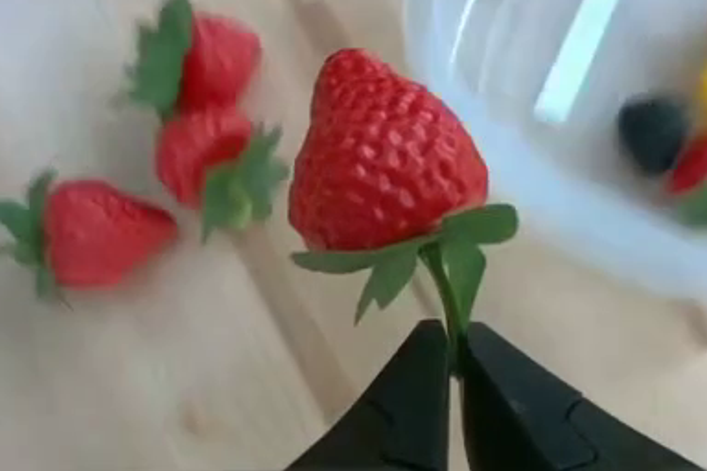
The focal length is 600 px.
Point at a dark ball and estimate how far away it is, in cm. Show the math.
Pixel: (654, 126)
Opposite edges: (653, 94), (653, 177)
Size in pixels = 177 - 94 = 83 px
Actual size ≈ 2.7 cm
Depth = focal length * actual size / size in pixels = 600 * 2.7 / 83 = 19.5 cm
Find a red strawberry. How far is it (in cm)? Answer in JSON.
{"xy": [383, 164], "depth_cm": 10.8}
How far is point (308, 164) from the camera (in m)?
0.11
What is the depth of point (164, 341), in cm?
17.9
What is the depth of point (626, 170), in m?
0.21
